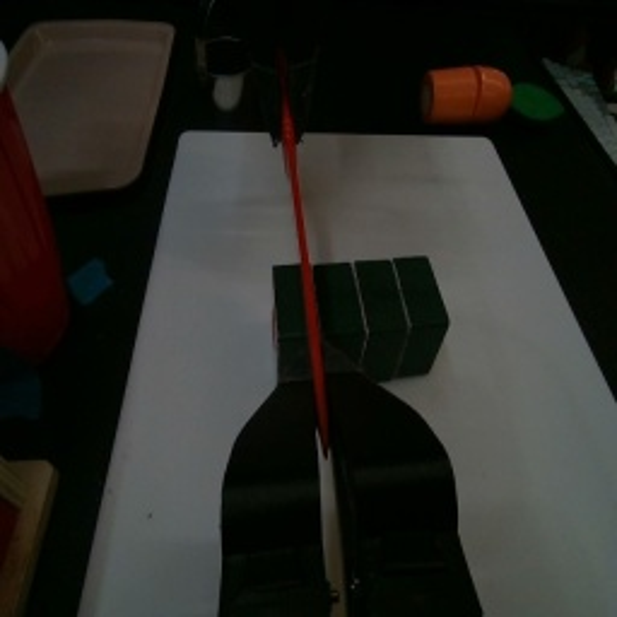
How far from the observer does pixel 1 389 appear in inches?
7.12

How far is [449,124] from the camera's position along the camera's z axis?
1.032ft
